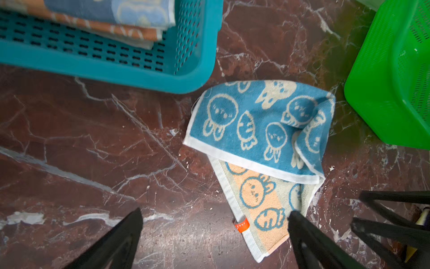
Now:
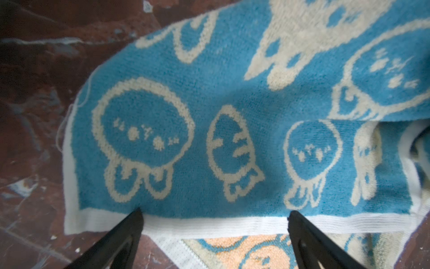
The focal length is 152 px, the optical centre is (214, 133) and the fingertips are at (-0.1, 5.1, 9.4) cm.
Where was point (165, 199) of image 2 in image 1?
[219, 141]
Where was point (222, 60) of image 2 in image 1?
[250, 94]
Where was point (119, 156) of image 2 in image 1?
[210, 117]
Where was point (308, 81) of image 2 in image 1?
[275, 108]
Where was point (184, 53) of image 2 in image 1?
[240, 90]
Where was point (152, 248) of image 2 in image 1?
[208, 164]
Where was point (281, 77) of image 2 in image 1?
[266, 105]
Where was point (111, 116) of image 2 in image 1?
[213, 103]
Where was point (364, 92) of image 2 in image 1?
[292, 115]
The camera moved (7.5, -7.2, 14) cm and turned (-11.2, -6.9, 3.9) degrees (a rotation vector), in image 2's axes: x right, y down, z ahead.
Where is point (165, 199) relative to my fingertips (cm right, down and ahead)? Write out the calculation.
Same point in image 1: (219, 141)
Lens distortion: small
With the camera's turn undone = (219, 141) rotated by (11.2, 6.9, -3.9) degrees = (237, 110)
Shift in y = 110 - 199 = -89 px
Pixels from centre = 110 - 133 = -23 px
Depth = (focal length * move down - pixels from centre * move ahead) / shift = (152 * (-7.2) - (-23) * 14) / (-89) = (-1094.4 - (-322)) / (-89) = -772.4 / (-89) = 8.7 cm
Right of the camera ~ -2.8 cm
Down from the camera ~ 3.5 cm
Offset = (right, down, depth) - fingertips = (-2.8, 3.5, 8.7) - (-0.1, 5.1, 9.4) = (-2.7, -1.6, -0.7) cm
Is that point where the fingertips would close? maybe
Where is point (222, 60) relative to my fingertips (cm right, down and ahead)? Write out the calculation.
Same point in image 1: (250, 94)
Lens distortion: small
With the camera's turn undone = (250, 94) rotated by (11.2, 6.9, -3.9) degrees = (270, 55)
Shift in x = 270 - 222 = 48 px
Pixels from centre = 270 - 214 = 56 px
Depth = (focal length * move right - pixels from centre * move ahead) / shift = (152 * 7.5 - 56 * 14) / 48 = (1140 - 784) / 48 = 356 / 48 = 7.4 cm
Right of the camera ~ 0.4 cm
Down from the camera ~ -3.4 cm
Offset = (right, down, depth) - fingertips = (0.4, -3.4, 7.4) - (-0.1, 5.1, 9.4) = (0.5, -8.5, -2.0) cm
Is that point where the fingertips would close? no
